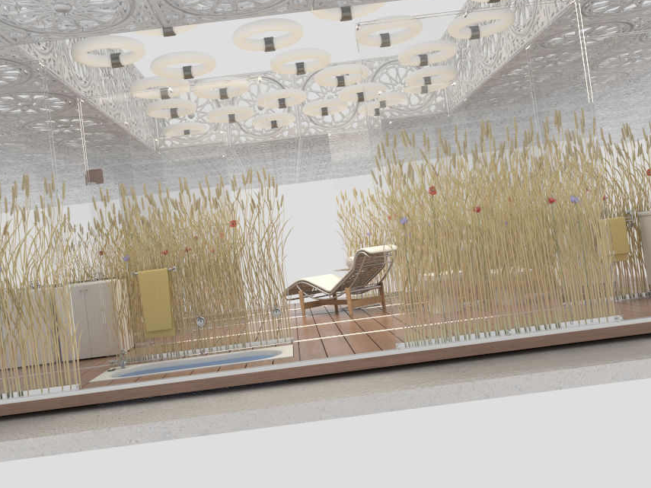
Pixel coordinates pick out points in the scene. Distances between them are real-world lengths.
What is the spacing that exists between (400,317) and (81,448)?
8.24 feet

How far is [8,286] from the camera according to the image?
5.17 m

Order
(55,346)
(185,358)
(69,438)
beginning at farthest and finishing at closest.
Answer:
1. (185,358)
2. (55,346)
3. (69,438)

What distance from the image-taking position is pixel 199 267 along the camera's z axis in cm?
649

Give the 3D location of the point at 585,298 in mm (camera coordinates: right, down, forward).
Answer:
(2048, 431, 5406)

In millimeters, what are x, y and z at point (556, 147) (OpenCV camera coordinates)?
(1833, -768, 5413)

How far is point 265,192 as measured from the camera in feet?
21.4

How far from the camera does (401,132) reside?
17.5 feet

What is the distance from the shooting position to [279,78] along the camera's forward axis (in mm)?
11627

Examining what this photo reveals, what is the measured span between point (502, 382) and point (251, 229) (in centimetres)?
288

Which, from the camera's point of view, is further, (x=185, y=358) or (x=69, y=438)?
(x=185, y=358)

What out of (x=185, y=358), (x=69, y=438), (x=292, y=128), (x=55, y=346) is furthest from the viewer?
(x=292, y=128)

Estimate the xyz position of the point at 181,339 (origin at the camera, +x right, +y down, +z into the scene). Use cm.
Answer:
(-139, 92, 647)

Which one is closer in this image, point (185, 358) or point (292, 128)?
point (185, 358)

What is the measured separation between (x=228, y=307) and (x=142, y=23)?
8.90 ft

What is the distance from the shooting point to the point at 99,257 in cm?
644

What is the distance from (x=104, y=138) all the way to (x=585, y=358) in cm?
467

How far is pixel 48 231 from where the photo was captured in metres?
5.19

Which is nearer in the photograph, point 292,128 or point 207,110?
point 207,110

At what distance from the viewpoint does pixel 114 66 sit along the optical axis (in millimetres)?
6853

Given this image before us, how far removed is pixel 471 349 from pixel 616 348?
1.07 m

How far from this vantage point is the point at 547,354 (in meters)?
5.31

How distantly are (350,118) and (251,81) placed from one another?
5305 mm
